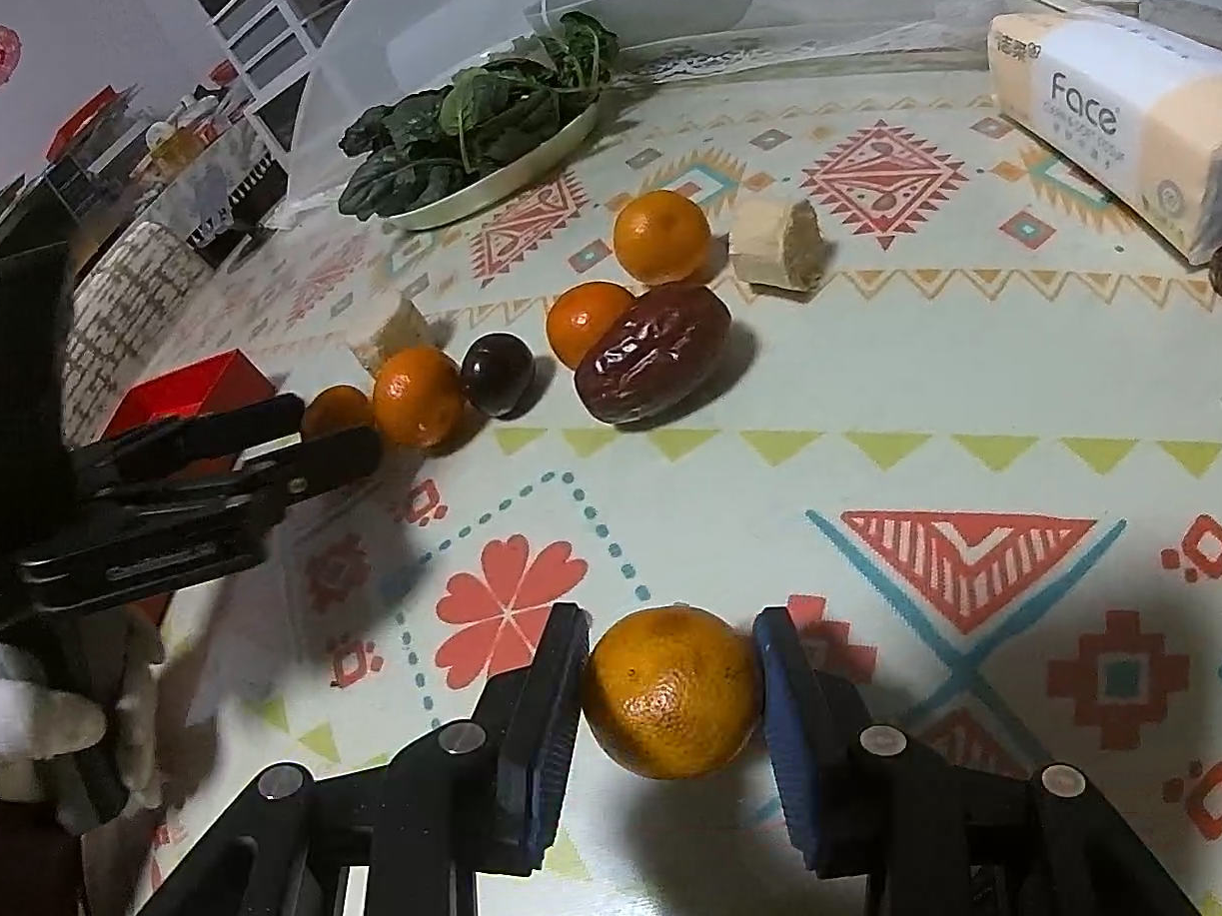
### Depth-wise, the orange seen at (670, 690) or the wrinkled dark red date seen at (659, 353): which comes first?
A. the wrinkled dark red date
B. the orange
B.

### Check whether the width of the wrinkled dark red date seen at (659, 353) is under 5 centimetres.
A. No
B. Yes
B.

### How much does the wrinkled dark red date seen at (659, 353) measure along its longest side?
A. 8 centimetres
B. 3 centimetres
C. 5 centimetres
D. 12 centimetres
C.

